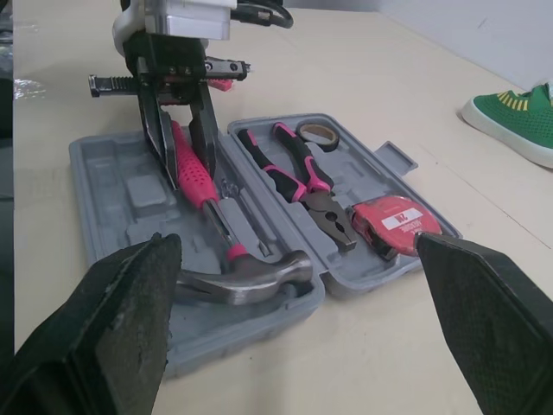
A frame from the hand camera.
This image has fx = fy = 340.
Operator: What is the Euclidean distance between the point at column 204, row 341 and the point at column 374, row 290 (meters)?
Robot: 0.12 meters
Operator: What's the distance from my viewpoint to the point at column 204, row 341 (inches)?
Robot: 6 inches
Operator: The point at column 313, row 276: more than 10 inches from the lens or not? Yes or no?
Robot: no
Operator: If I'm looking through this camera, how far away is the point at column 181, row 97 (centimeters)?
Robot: 25 centimeters
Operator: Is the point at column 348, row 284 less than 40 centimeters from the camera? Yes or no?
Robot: yes
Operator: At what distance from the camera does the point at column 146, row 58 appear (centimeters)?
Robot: 22 centimeters
